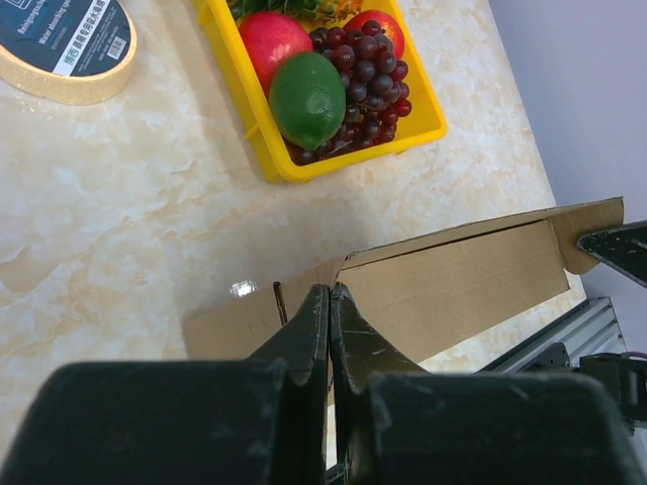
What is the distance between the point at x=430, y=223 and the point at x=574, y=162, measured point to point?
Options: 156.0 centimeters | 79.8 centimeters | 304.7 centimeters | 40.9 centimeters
40.9 centimeters
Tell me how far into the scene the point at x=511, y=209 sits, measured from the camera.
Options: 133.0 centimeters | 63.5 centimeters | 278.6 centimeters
63.5 centimeters
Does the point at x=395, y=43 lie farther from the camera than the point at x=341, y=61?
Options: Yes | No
Yes
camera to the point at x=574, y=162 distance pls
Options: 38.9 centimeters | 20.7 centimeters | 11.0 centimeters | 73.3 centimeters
73.3 centimeters
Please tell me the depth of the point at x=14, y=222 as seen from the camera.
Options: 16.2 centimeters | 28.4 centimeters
28.4 centimeters
